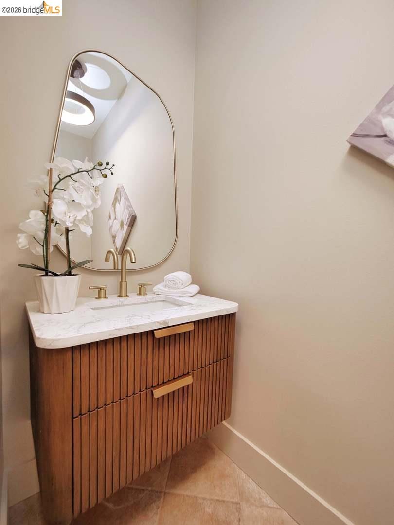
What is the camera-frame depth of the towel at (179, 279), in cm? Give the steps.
Opposite edges: (163, 282), (191, 278)
Actual size across the line of sight ~ 15.9 cm
Size in the image = sqrt((191 - 163)**2 + (282 - 278)**2) = 28 px
Focal length ~ 210 px
Distance = focal length * actual size / size in the image = 210 * 15.9 / 28 = 119.2 cm
